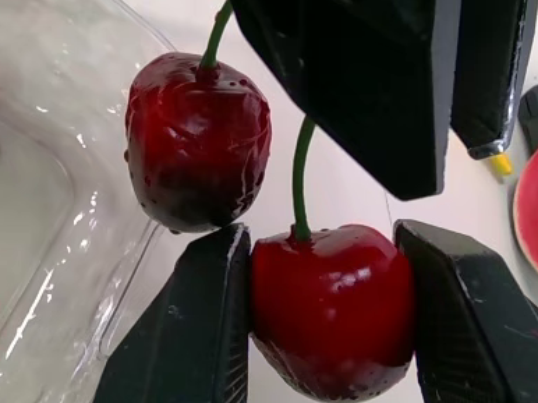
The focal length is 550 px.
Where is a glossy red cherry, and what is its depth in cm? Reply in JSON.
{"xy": [198, 120], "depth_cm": 8.9}
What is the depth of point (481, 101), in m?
0.08
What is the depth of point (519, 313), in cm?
6.6
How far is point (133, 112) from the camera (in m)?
0.09
